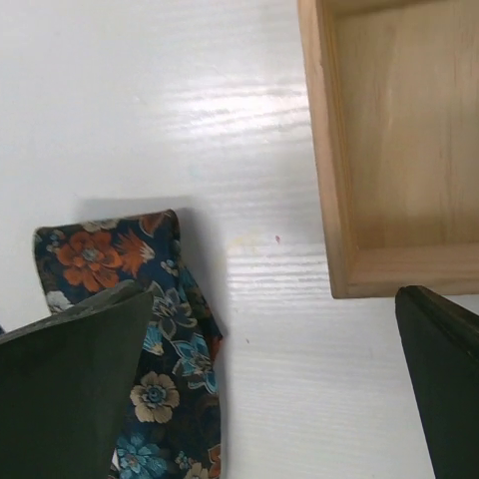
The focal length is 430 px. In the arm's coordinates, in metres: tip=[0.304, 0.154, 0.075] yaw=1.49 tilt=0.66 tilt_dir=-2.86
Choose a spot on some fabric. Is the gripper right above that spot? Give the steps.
Fabric: at (98, 253)
Where the gripper would land: (312, 238)
Gap right in the image ≈ -0.096 m
Gap up in the image ≈ -0.005 m
Image right, in the arm's axes = (cos(yaw), sin(yaw)) = (cos(1.49), sin(1.49)) = (0.081, 0.997)
Image up, in the arm's axes = (-sin(yaw), cos(yaw)) = (-0.997, 0.081)
Move = gap right · image right + gap up · image up = -0.096 · (0.081, 0.997) + (-0.005) · (-0.997, 0.081) = (-0.003, -0.096) m
Target = tip + move = (0.304, 0.154) + (-0.003, -0.096) = (0.301, 0.058) m
Distance to move = √((-0.003)² + (-0.096)²) = 0.096 m
Lined up (within 0.02 m)? 0.096 ≥ 0.02, so no
